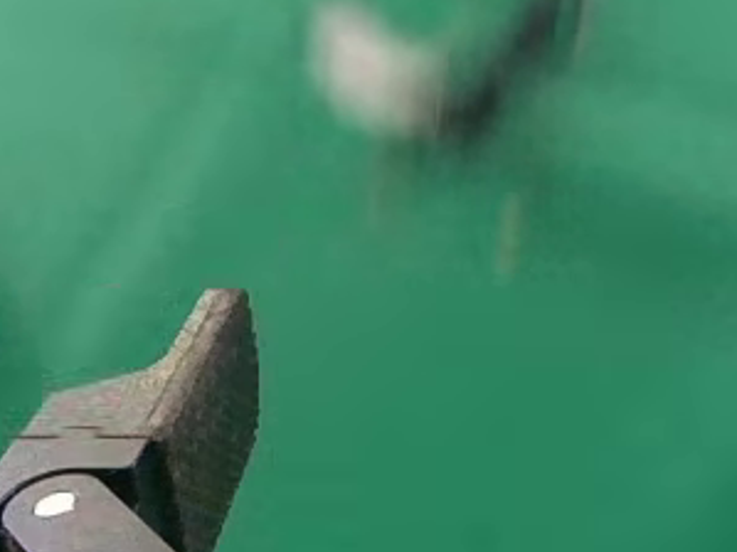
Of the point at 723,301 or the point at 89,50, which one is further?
the point at 89,50

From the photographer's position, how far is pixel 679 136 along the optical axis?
1.527ft

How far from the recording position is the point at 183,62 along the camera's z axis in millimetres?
506

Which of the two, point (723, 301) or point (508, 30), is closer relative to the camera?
point (723, 301)

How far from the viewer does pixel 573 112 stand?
475 millimetres

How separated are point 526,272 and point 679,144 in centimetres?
9.5

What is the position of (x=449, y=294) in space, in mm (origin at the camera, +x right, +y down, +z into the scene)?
(35, 8, 440)

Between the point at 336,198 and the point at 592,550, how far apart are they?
182 millimetres

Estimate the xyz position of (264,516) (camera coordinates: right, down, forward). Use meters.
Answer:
(-0.036, 0.088, 0.405)

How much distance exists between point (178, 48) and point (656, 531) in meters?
0.303

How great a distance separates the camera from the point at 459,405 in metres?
0.418

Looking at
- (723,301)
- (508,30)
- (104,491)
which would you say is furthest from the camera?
(508,30)

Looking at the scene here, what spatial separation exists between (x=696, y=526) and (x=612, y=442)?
4.4 cm

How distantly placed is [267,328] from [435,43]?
15.9 cm

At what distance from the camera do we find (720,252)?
1.435ft

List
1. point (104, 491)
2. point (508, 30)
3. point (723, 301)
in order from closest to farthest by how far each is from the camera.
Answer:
point (104, 491) → point (723, 301) → point (508, 30)

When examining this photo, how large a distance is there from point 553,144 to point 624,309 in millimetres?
85

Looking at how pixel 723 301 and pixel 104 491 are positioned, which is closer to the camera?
pixel 104 491

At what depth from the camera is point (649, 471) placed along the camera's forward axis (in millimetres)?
398

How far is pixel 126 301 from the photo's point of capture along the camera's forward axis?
45.1 centimetres

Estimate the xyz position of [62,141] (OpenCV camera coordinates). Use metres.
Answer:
(-0.130, -0.059, 0.491)

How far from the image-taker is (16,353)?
445mm

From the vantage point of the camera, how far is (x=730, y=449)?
39.9cm
